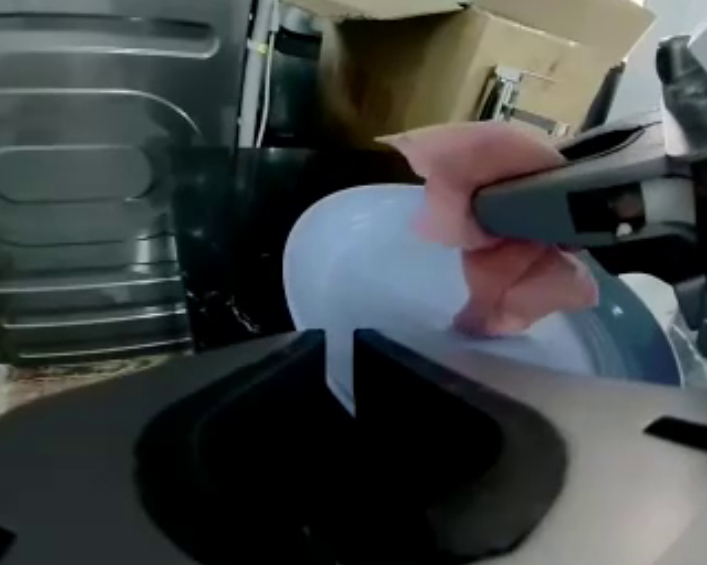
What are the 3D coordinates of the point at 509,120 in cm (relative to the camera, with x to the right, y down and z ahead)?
(25.9, -24.9, 46.8)

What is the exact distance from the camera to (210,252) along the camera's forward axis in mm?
214

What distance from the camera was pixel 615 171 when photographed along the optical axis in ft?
0.346

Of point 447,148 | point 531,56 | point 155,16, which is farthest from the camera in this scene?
point 531,56

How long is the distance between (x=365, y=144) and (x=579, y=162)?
24.34 inches

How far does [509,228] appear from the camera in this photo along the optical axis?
16.2 cm

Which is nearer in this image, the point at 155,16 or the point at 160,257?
the point at 155,16

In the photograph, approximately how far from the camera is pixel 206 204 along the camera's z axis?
25.6cm

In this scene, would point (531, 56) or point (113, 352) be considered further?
point (113, 352)

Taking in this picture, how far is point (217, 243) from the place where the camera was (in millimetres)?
223

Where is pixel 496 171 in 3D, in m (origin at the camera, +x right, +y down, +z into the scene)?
(0.077, -0.056, 0.164)

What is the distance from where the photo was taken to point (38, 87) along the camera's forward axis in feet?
0.892

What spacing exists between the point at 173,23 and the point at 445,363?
476 mm

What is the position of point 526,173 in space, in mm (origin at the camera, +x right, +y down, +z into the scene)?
(92, -52, 157)

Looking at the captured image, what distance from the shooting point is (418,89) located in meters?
0.515

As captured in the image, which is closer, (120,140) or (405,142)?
(405,142)

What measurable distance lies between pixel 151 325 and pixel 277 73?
42.88 inches

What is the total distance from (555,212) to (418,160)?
78 mm

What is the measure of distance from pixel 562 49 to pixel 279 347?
72.6 centimetres

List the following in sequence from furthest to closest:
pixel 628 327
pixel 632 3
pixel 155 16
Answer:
pixel 632 3, pixel 155 16, pixel 628 327

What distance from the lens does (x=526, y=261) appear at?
0.179m

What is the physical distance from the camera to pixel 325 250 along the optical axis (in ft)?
0.717

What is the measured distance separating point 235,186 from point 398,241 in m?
0.157
